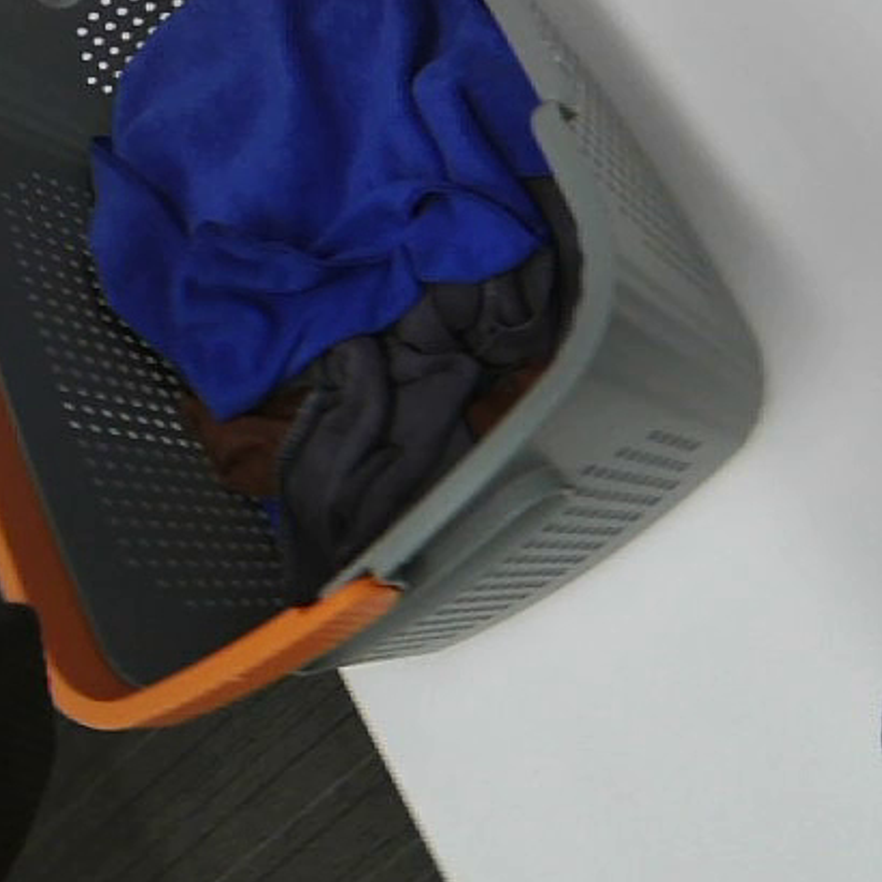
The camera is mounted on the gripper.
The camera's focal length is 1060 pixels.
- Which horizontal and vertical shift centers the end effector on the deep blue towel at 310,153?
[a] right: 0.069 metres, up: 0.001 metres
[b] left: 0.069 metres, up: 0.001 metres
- b
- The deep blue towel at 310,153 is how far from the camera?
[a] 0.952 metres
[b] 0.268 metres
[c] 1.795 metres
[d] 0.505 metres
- d
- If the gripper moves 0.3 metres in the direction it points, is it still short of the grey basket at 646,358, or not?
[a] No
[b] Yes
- a
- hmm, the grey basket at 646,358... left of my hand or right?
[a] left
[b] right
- b
